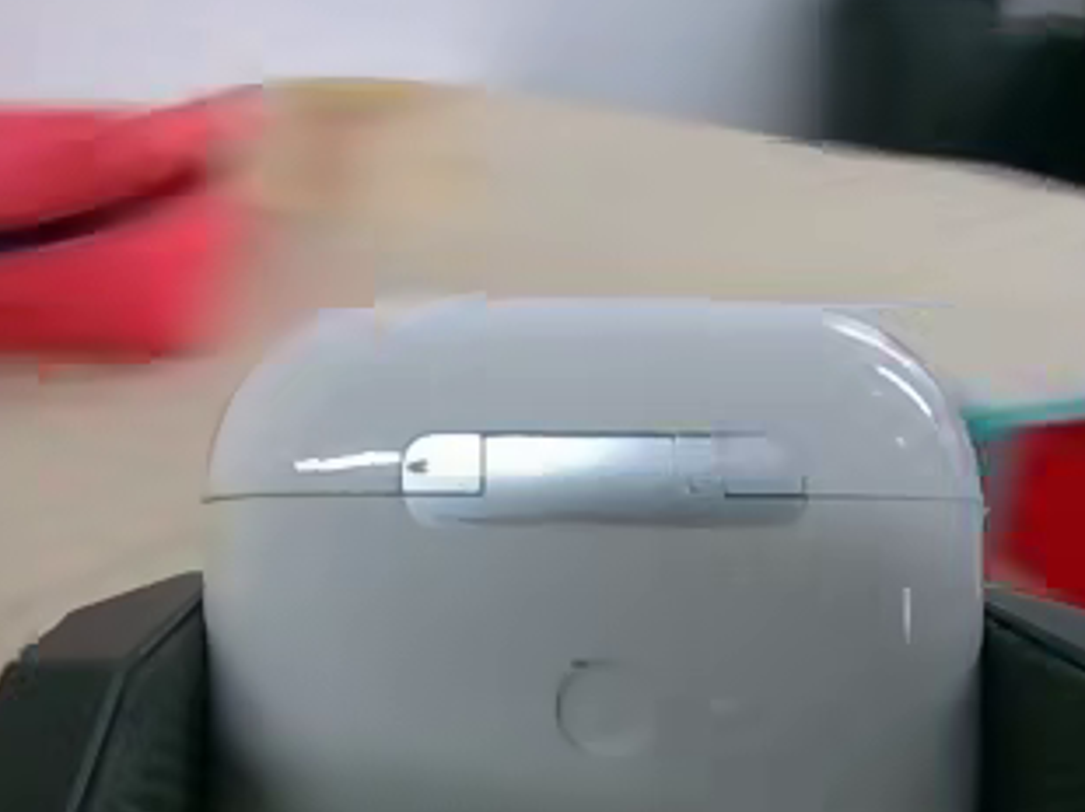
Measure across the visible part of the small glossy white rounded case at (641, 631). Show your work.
Real size ≈ 4.8 cm
Edges: (211, 631), (978, 631)
Size in pixels = 978 - 211 = 767 px
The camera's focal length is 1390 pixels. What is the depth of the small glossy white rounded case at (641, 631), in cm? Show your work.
Depth = focal length · real size / size in pixels = 1390 · 4.8 / 767 = 8.7 cm
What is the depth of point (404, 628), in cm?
8.5
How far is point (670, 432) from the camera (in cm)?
8.5
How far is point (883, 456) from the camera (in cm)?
8.5
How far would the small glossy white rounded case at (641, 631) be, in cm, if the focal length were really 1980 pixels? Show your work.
Depth = focal length · real size / size in pixels = 1980 · 4.8 / 767 = 12.4 cm
